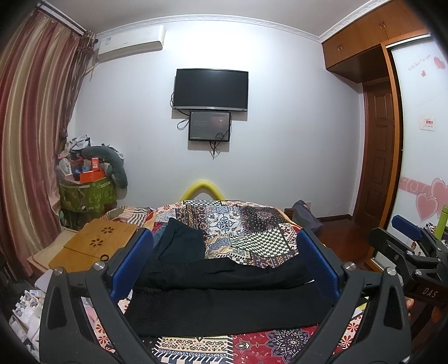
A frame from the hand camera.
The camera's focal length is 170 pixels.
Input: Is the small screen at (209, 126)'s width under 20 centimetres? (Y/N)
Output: N
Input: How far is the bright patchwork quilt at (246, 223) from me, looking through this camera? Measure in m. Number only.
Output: 0.908
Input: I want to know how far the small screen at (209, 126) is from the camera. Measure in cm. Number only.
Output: 158.0
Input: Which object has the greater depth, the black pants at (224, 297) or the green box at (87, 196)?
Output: green box
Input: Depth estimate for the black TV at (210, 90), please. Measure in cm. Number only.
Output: 150.9
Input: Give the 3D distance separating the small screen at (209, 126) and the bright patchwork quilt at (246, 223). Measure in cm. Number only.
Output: 104.4
